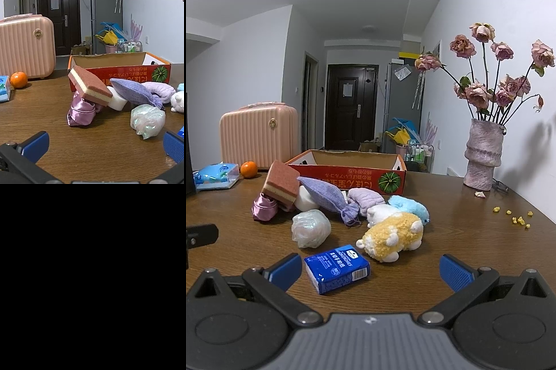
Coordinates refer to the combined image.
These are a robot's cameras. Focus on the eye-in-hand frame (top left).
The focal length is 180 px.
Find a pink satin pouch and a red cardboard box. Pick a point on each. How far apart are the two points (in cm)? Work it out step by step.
Pink satin pouch: pixel (81, 112), depth ≈ 34.5 cm
Red cardboard box: pixel (119, 69), depth ≈ 53.0 cm
Difference in the image plane ≈ 13.5 cm
Depth difference = 53.0 − 34.5 = 18.5 cm
Distance = √(difference in the image plane² + depth difference²) = √(13.5² + 18.5²) = 22.9 cm
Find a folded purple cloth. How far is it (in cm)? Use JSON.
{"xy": [160, 88], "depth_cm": 43.2}
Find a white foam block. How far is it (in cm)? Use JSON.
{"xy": [117, 100], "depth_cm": 39.8}
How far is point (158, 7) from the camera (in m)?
1.62
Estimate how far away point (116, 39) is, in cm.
268.5
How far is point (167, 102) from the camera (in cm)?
42.8
